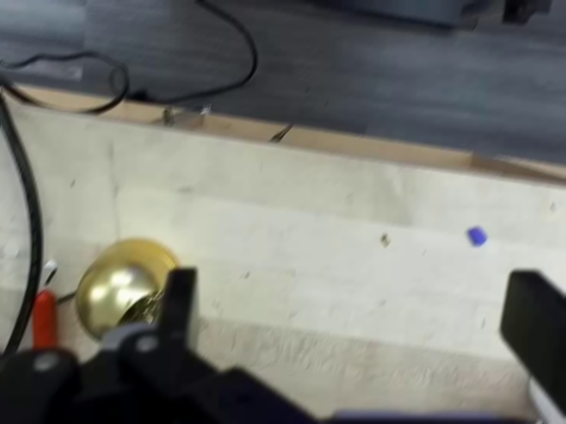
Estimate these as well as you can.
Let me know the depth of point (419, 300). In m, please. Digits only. 0.4
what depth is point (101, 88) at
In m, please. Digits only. 1.3
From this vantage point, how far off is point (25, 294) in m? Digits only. 0.4
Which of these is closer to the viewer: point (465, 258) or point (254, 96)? point (465, 258)
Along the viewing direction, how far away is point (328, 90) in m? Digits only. 1.3
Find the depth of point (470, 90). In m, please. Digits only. 1.3
